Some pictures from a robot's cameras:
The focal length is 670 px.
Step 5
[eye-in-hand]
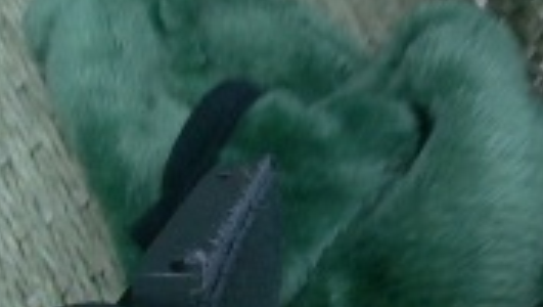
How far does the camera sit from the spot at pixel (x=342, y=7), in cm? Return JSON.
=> {"estimate_cm": 23.6}
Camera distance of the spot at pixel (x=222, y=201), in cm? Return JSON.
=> {"estimate_cm": 8.9}
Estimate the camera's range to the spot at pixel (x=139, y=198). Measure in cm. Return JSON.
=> {"estimate_cm": 19.2}
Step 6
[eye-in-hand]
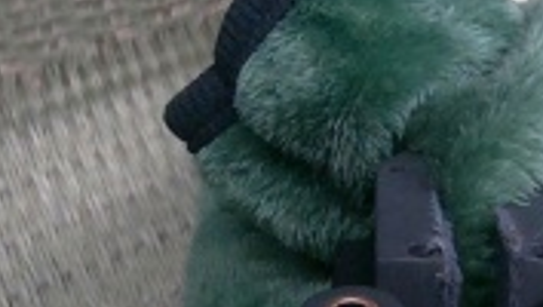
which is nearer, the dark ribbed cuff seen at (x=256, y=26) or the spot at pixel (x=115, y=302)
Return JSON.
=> {"estimate": "dark ribbed cuff seen at (x=256, y=26)"}
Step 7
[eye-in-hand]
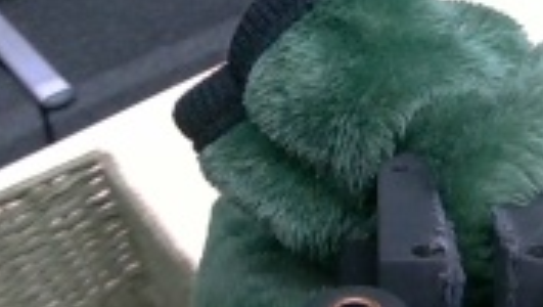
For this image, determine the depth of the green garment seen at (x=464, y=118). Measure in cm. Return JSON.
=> {"estimate_cm": 11.0}
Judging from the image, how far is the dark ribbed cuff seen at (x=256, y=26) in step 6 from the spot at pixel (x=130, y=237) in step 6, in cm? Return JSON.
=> {"estimate_cm": 18.6}
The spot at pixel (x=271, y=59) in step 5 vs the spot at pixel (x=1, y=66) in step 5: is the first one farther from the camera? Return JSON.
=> {"estimate": false}
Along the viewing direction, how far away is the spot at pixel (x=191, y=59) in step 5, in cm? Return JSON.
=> {"estimate_cm": 21.5}
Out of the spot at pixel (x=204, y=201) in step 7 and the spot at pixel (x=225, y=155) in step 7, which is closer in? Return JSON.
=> {"estimate": "spot at pixel (x=225, y=155) in step 7"}
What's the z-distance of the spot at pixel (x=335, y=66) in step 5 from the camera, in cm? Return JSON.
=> {"estimate_cm": 20.6}
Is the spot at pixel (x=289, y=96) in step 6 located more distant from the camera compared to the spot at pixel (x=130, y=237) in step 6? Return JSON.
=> {"estimate": false}
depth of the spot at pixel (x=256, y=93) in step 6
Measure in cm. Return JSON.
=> {"estimate_cm": 13.3}
